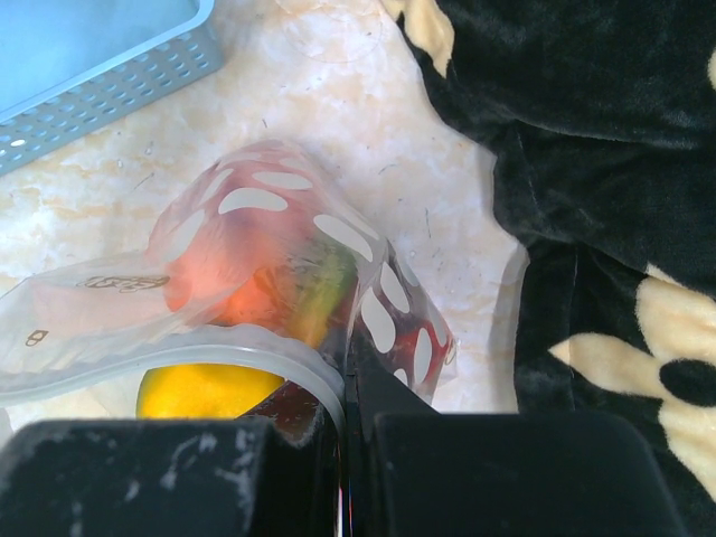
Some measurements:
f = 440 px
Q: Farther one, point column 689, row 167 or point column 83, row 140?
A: point column 83, row 140
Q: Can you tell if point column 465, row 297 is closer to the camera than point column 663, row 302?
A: No
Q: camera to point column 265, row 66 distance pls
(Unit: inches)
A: 13.5
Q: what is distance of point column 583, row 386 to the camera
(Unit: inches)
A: 12.3
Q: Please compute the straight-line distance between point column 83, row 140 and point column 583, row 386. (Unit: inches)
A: 16.4
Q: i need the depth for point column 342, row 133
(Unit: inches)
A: 13.9
